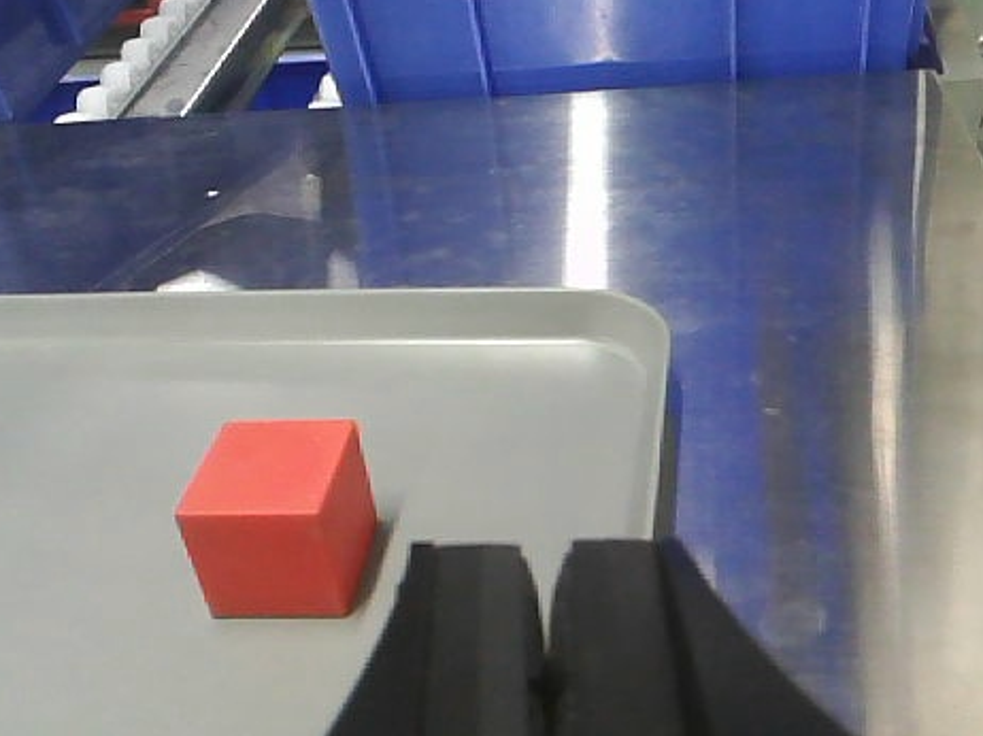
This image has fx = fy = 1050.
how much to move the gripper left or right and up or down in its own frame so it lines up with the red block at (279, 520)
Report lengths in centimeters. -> 6.1 cm to the left and 6.0 cm down
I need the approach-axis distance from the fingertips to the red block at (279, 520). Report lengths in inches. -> 4.4 in
